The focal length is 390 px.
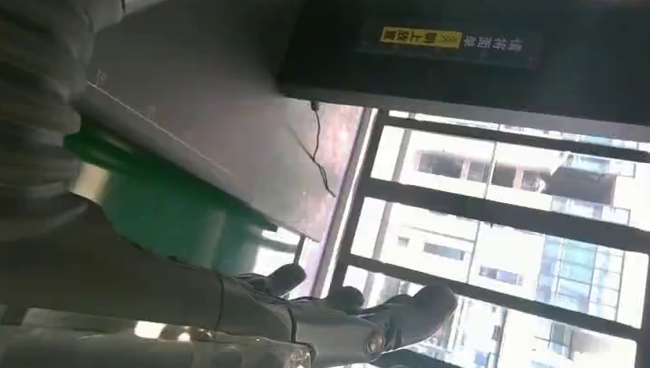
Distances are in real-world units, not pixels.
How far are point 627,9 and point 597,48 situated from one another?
1.94 inches

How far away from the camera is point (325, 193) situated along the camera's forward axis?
81.4 cm

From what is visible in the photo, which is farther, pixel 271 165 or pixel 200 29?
pixel 271 165

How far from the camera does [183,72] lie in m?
0.345

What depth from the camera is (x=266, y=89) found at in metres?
0.484

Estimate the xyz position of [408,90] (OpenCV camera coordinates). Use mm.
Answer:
(93, -104, 433)

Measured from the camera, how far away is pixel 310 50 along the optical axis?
0.491 metres

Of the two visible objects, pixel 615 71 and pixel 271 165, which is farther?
pixel 271 165

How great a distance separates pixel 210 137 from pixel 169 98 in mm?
72

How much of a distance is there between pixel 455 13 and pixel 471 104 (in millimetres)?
114

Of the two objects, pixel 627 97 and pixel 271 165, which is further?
pixel 271 165

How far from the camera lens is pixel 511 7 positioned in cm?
41.5

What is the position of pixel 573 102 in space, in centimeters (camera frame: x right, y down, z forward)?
(24.3, -7.9, 36.9)

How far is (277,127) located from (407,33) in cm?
20.5

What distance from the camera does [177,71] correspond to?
0.337 meters

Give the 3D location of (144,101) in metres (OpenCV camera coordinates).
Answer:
(-0.138, -0.064, 0.312)

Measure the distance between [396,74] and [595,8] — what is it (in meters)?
0.209

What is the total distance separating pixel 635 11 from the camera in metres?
0.369

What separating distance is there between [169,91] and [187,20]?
2.38 inches

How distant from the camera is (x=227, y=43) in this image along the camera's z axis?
0.391m

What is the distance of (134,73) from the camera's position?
298 mm
